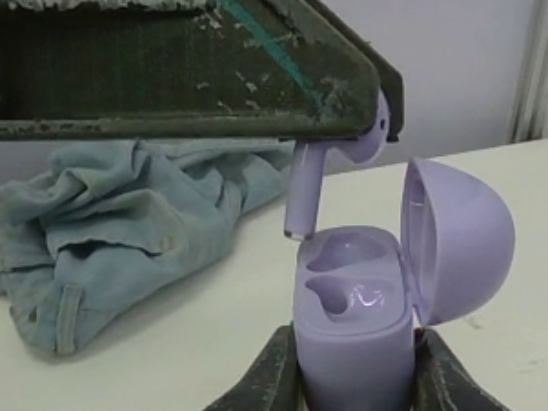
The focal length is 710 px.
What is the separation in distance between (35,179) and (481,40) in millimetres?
511

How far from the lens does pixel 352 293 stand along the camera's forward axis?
0.396 ft

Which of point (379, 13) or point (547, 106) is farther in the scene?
point (547, 106)

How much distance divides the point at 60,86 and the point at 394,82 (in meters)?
0.061

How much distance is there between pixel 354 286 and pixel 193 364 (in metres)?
0.470

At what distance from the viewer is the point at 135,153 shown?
707 millimetres

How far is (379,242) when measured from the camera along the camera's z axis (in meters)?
0.133

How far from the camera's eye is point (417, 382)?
116mm

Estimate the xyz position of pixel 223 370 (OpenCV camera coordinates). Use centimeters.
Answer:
(-3.9, 13.1, 56.4)

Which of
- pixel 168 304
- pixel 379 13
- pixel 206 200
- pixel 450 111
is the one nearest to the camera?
pixel 168 304

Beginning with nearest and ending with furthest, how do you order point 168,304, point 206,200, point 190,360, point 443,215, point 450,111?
point 443,215
point 190,360
point 168,304
point 206,200
point 450,111

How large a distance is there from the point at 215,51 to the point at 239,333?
0.488 metres

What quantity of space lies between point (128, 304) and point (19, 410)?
4.52 inches

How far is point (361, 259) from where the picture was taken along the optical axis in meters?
0.130

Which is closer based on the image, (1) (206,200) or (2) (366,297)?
(2) (366,297)

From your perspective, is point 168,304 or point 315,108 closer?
point 315,108

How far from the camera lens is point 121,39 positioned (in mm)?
134

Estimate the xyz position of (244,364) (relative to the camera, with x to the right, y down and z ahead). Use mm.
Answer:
(-23, 128, 569)

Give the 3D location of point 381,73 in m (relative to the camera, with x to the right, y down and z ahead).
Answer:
(0.020, -0.024, 0.130)

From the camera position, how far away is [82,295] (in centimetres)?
57.1

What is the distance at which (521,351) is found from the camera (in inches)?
22.32

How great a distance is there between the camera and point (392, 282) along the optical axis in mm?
120

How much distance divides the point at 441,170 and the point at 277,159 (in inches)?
24.90
